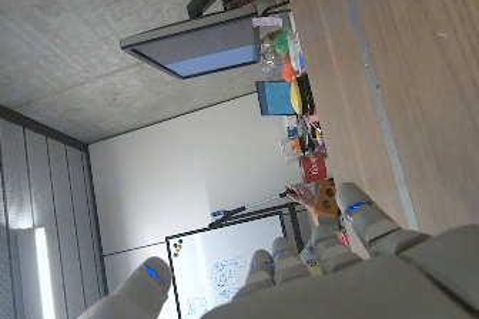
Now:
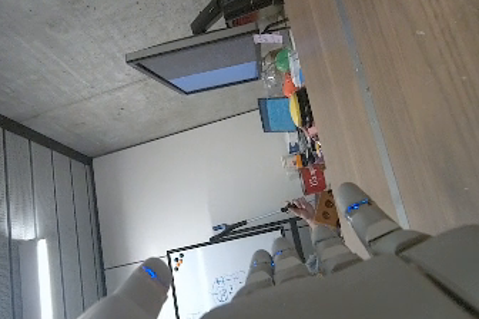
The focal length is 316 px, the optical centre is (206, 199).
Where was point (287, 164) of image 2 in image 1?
[285, 148]
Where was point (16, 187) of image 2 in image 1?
[12, 176]
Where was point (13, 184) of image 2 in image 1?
[9, 173]
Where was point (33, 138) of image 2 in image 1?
[28, 126]
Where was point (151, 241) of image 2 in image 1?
[150, 227]
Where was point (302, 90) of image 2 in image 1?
[304, 76]
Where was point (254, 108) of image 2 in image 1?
[252, 91]
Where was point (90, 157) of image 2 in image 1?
[86, 143]
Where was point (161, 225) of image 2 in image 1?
[160, 212]
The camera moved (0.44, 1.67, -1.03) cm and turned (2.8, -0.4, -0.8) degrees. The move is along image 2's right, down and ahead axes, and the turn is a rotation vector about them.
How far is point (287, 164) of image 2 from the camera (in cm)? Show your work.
Same point in image 1: (285, 148)
Lens distortion: small
Without the rotation = (285, 148) rotated by (-2.8, 0.4, 0.8) degrees = (287, 165)
Parallax in y = 165 - 164 = 1 px, too small to triangulate
Depth ~ 218.7 cm
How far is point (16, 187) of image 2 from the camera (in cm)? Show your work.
Same point in image 1: (12, 176)
Lens distortion: small
Without the rotation = (12, 176) rotated by (-2.8, 0.4, 0.8) degrees = (16, 189)
Parallax in y = 189 - 187 = 2 px, too small to triangulate
Depth ~ 186.7 cm
